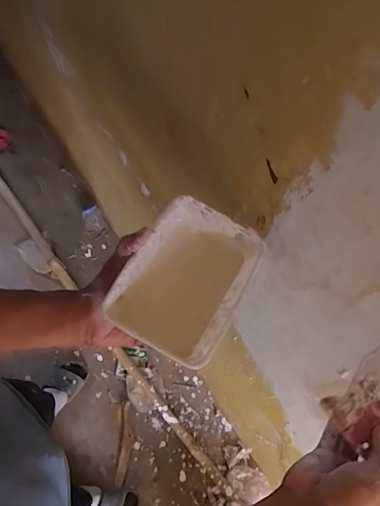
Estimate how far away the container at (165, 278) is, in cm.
45.7
